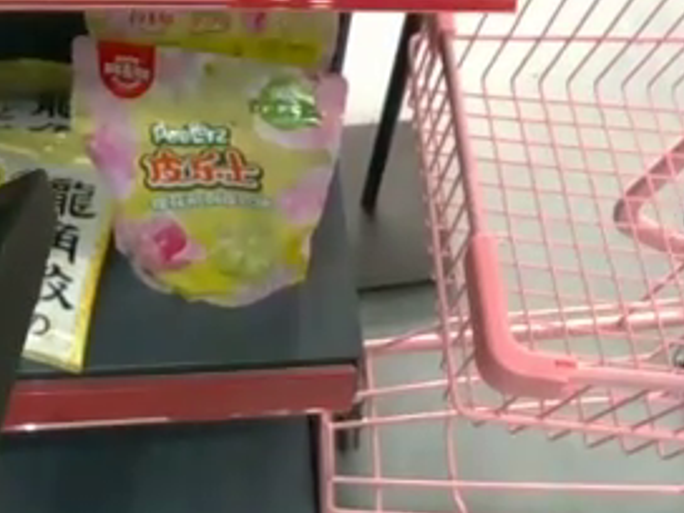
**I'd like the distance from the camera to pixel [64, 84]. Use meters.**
0.678

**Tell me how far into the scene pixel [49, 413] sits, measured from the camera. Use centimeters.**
59.0

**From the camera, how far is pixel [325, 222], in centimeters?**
67.0

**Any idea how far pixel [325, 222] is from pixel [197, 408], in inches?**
7.0

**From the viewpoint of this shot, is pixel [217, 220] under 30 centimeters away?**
no

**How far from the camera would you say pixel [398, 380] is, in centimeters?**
113.5

